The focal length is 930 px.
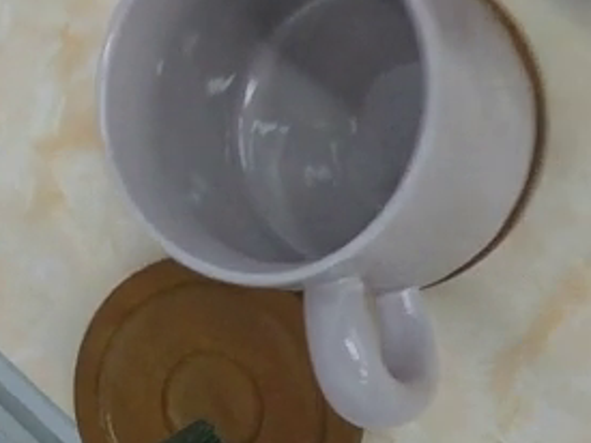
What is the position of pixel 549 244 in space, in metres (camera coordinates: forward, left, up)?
(0.295, -0.082, -0.007)

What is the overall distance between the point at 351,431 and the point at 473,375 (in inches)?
1.85

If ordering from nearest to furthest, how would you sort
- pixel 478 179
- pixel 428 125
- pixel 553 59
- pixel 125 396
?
pixel 428 125 → pixel 478 179 → pixel 553 59 → pixel 125 396

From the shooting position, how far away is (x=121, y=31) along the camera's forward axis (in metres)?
0.244

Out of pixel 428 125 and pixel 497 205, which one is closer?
pixel 428 125

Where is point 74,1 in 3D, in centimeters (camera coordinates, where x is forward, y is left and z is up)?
(36.3, 7.7, 7.8)

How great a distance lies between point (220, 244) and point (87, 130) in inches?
4.92

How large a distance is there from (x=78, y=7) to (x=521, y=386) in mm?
209

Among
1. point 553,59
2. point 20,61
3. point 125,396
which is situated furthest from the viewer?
point 20,61

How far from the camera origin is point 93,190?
362 mm

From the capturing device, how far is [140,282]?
0.344 m

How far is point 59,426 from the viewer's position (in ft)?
1.300

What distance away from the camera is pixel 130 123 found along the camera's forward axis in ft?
0.828

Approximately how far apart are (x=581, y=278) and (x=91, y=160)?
184 mm

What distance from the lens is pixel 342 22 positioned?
30.8 centimetres

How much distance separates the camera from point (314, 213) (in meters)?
0.316

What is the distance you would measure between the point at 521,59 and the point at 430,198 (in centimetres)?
9.1

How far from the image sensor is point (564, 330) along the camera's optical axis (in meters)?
0.293

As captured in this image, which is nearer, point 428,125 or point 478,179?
point 428,125

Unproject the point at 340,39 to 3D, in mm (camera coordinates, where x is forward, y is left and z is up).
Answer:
(310, -16, 58)

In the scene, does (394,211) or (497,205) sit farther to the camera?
(497,205)

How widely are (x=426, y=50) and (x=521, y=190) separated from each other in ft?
0.303

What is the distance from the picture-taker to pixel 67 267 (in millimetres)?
367
